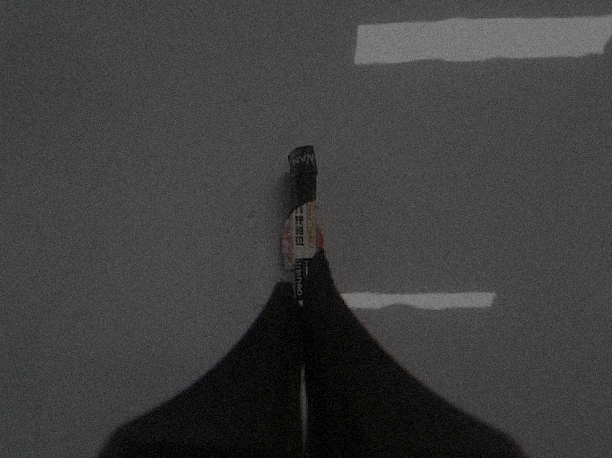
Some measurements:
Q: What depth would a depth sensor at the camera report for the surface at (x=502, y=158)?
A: ~14.1 inches.
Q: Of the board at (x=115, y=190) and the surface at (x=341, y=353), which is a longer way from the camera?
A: The board at (x=115, y=190).
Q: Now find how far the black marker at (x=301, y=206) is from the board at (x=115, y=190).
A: ~5.5 inches.
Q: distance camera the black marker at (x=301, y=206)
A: ~12.7 inches.
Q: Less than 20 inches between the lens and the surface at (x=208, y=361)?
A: Yes.
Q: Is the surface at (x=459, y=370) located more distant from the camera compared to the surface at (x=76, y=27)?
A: No.
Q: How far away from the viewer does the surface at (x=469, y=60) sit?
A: ~14.7 inches.
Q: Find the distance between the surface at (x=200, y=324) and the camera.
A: ~12.9 inches.
